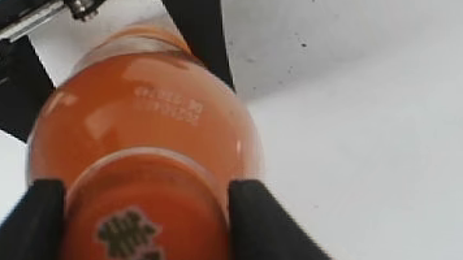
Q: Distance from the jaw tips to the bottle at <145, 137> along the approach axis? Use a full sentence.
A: Measured along the approach axis, the fingertips are short of the bottle at <145, 137> by 1.1 in.
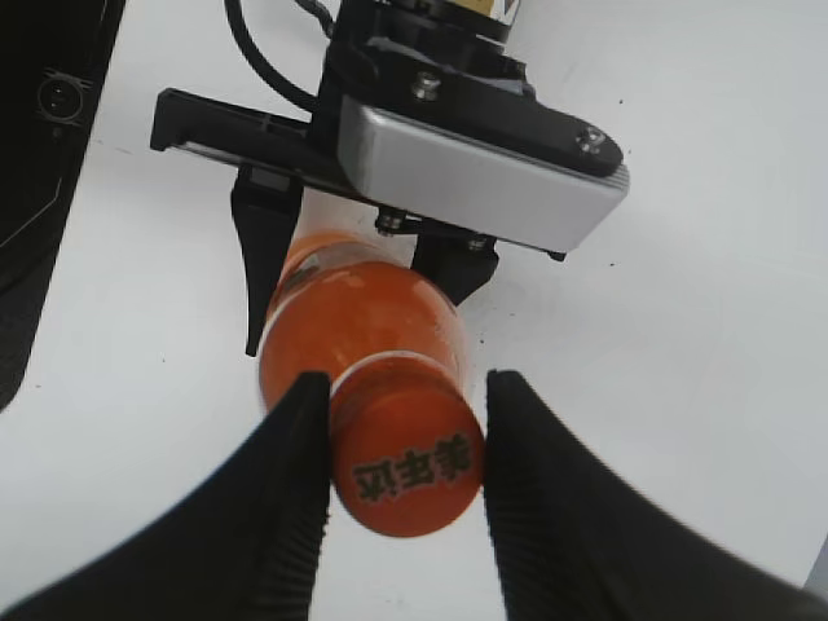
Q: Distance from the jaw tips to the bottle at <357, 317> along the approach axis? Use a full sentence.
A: Measured along the approach axis, the fingertips are short of the bottle at <357, 317> by 2.1 in.
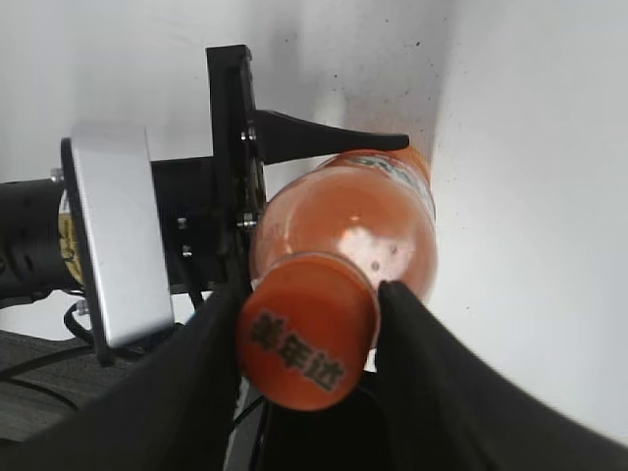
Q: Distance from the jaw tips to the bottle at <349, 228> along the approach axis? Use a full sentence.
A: Measured along the approach axis, the fingertips are short of the bottle at <349, 228> by 1.1 in.
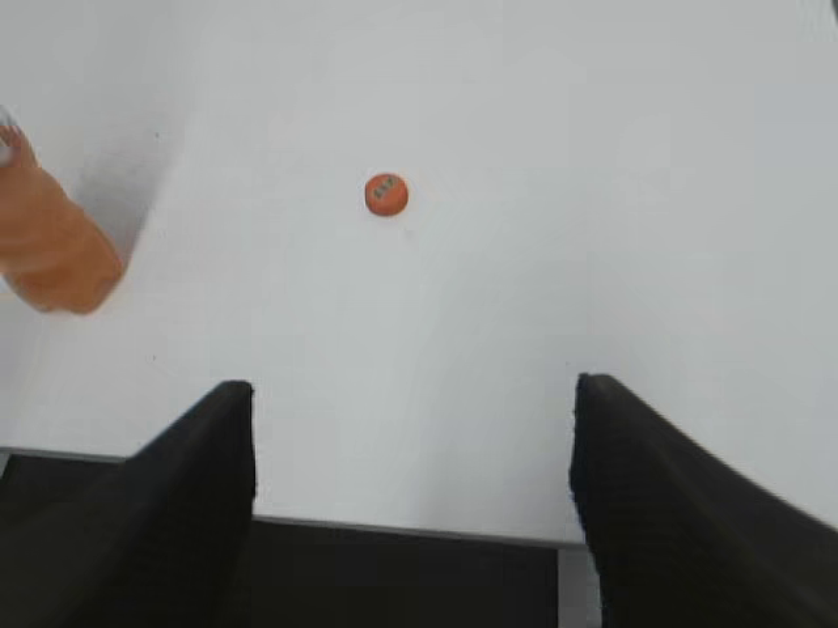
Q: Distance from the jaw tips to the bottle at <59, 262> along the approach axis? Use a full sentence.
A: Measured along the approach axis, the fingertips are short of the bottle at <59, 262> by 9.8 in.
